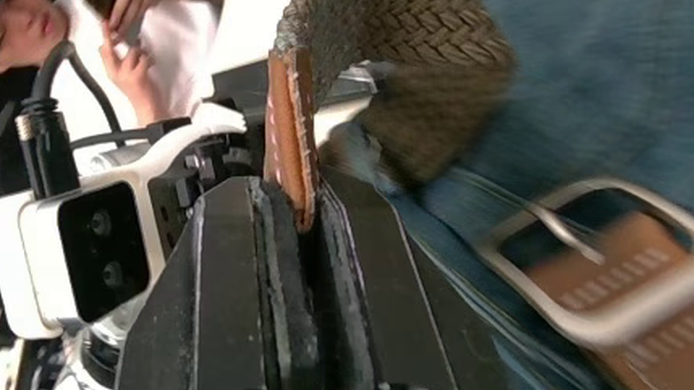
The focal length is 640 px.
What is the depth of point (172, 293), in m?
0.068
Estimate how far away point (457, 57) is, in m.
0.167
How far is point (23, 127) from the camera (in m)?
0.212
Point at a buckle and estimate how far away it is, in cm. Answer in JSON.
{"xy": [647, 306], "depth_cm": 15.2}
